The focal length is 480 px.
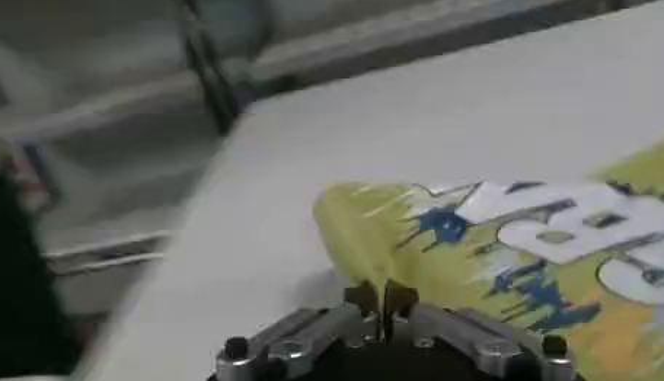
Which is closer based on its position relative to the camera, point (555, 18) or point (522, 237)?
point (522, 237)

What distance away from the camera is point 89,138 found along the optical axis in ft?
5.179

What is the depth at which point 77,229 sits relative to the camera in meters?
1.500

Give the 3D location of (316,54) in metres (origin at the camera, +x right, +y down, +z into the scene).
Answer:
(-0.032, -0.294, 1.034)

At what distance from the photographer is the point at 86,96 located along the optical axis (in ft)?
4.377

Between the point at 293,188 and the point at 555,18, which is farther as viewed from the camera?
the point at 555,18

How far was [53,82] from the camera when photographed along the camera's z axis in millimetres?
1508

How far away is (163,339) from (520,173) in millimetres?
265

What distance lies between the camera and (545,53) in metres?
0.502

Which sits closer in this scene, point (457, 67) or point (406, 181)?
point (406, 181)

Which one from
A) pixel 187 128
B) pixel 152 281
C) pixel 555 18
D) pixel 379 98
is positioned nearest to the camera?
pixel 152 281

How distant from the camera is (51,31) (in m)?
1.423

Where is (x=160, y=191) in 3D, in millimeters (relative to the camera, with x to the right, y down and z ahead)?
(-539, 2, 1541)

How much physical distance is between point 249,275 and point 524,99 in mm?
288

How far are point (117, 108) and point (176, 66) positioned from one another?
227mm

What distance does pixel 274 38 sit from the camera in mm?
1263

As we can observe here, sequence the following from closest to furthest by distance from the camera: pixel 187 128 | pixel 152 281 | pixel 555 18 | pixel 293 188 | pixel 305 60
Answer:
1. pixel 152 281
2. pixel 293 188
3. pixel 305 60
4. pixel 555 18
5. pixel 187 128

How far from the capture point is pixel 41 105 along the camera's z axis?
1417mm

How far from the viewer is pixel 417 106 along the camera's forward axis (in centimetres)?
48.7

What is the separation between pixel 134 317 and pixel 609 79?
433 mm

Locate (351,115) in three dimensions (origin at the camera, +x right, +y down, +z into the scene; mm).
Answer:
(22, -81, 520)

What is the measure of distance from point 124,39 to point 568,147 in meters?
1.373

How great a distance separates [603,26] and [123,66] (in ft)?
4.363
